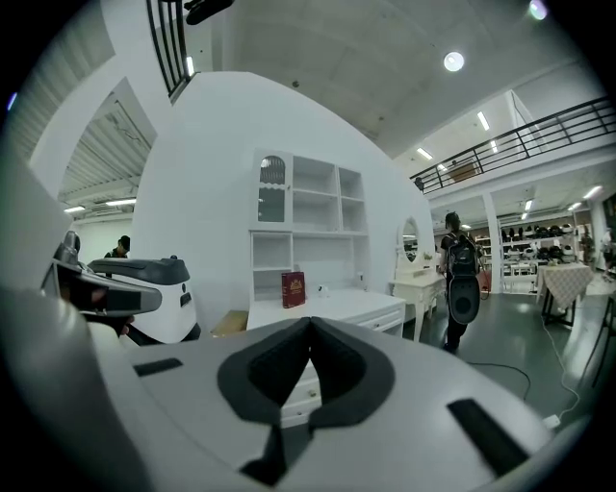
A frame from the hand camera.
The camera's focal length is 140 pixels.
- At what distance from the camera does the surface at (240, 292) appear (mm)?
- 1083 millimeters, roughly.
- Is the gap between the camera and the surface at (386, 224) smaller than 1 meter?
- no
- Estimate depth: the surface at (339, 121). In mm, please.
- About 1659 millimeters.
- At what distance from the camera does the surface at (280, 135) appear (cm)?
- Around 131 centimeters.
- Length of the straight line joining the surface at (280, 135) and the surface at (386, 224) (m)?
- Straight line: 1.64 meters.
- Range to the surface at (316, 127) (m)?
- Around 1.49 meters.
